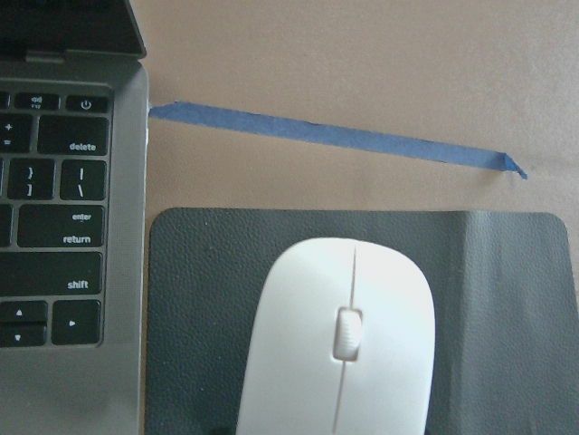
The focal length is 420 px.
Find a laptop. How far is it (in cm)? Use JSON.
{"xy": [72, 182], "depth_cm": 17.0}
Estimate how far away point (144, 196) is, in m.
0.174
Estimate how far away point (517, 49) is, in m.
0.232
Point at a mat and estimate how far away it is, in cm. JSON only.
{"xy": [507, 298], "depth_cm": 20.6}
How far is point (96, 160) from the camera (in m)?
0.173
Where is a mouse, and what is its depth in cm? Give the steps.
Location: (339, 335)
Opposite edges: (251, 334), (434, 344)
Apparent size = √((434 - 251)² + (344 - 334)²) = 183 px
Real size ≈ 5.7 cm
Depth = focal length × real size / apparent size = 420 × 5.7 / 183 = 13.1 cm
